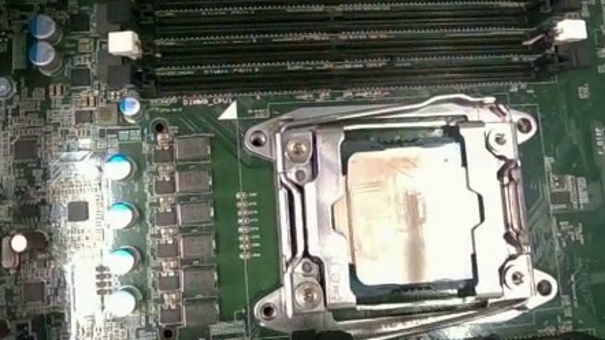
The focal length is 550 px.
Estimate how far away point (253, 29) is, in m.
0.185
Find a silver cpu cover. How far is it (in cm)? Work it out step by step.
Pixel: (401, 224)
Edge pixels: (279, 230), (524, 209)
Size in the image = sqrt((524 - 279)^2 + (230 - 209)^2) = 246 px
Physical size: about 8.3 cm
Distance = focal length * physical size / size in the image = 550 * 8.3 / 246 = 18.6 cm
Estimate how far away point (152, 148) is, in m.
0.179
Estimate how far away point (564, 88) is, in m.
0.197
